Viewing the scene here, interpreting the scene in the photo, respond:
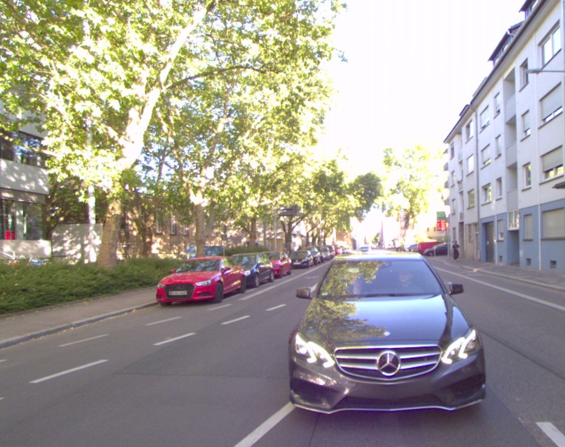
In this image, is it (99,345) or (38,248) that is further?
(38,248)

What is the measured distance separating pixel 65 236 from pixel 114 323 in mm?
33416

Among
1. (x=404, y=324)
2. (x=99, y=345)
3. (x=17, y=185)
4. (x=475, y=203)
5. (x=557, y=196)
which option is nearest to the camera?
(x=404, y=324)

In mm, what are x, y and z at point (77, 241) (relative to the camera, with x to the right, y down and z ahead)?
(-17411, 1783, 41244)

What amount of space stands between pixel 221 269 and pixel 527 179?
17.4 m

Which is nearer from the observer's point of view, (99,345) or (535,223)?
(99,345)

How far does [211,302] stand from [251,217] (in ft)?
73.8

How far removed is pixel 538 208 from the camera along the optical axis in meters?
19.0

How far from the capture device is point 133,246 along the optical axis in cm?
4610

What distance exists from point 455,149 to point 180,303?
34534 millimetres

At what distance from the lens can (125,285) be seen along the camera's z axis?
15.9m

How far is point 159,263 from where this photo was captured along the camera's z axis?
2062cm

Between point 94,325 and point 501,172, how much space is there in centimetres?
2392

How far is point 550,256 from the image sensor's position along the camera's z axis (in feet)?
57.9

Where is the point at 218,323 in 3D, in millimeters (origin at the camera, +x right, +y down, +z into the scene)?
(-1366, 2377, 10112)

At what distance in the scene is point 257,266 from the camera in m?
18.1

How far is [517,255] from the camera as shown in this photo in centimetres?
2348

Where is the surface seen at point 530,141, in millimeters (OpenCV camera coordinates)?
(13152, -4381, 20042)

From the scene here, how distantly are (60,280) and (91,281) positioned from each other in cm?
82

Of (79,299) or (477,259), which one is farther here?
(477,259)

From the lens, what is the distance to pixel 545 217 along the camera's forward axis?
724 inches

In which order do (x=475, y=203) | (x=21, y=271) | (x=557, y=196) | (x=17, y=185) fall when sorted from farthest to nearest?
(x=475, y=203), (x=17, y=185), (x=557, y=196), (x=21, y=271)

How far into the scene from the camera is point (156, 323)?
10787mm
